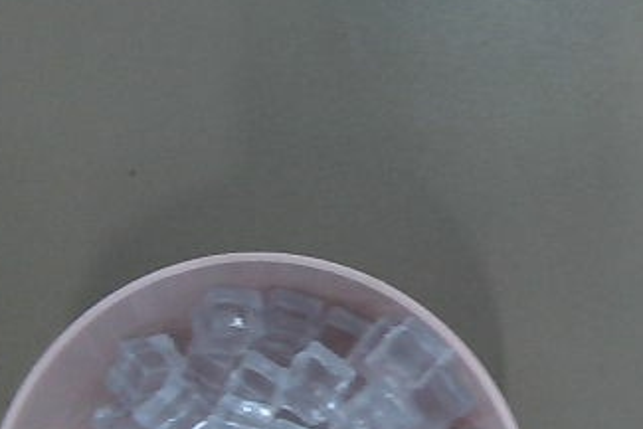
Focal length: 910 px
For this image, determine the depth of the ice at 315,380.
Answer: It's 36.2 centimeters away.
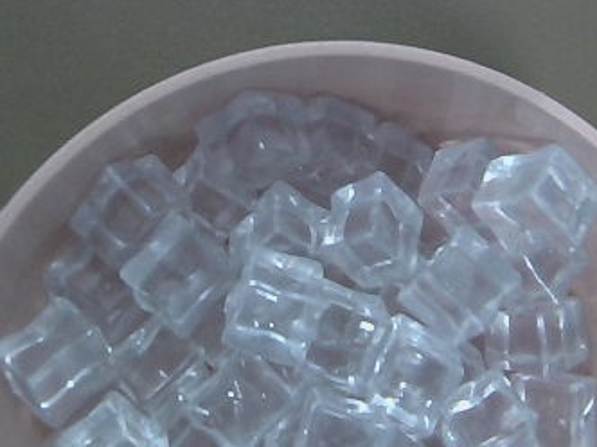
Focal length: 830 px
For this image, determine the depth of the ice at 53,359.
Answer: It's 22.5 centimeters away.
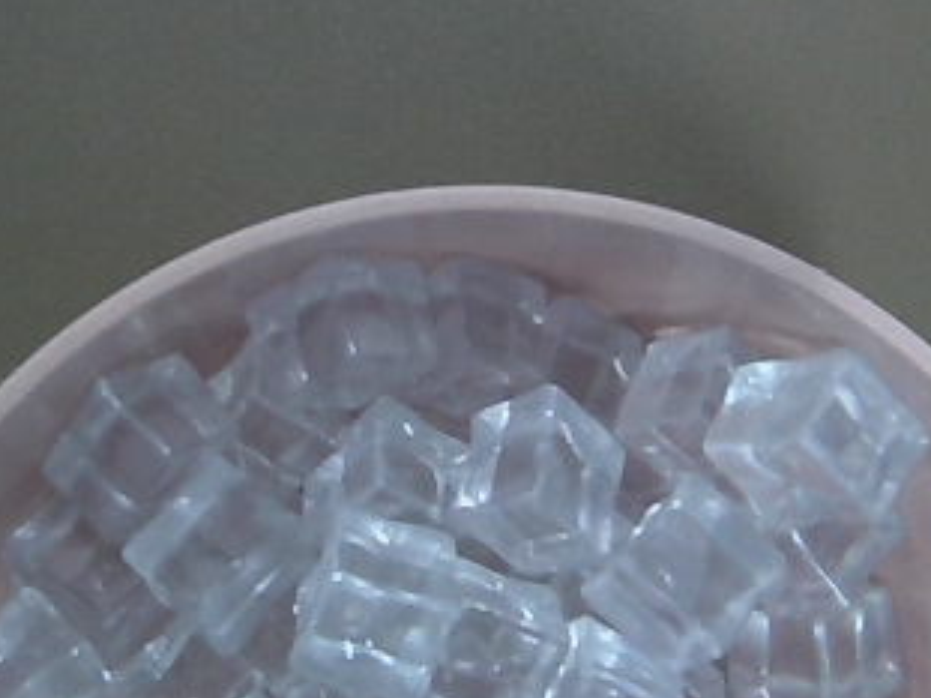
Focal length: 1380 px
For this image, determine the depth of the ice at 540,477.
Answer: It's 23.8 centimeters away.
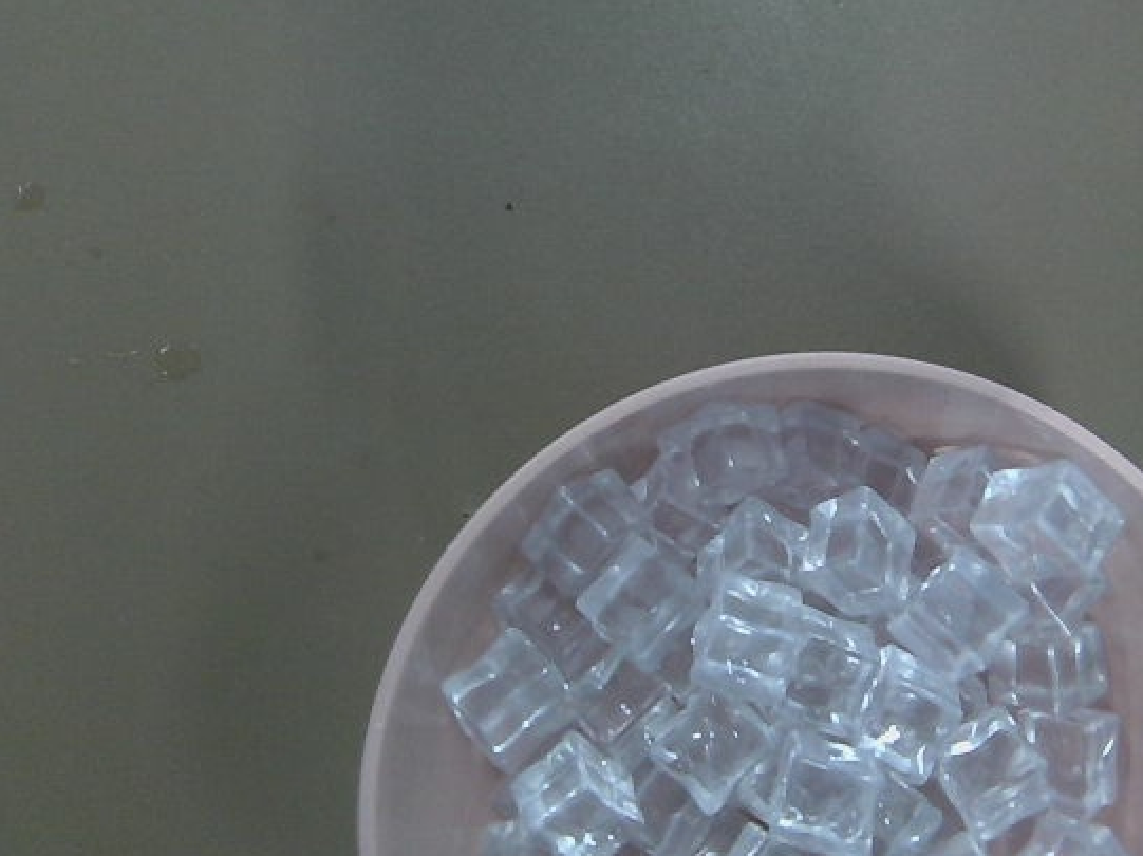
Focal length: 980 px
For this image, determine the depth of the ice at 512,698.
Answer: It's 24.2 centimeters away.
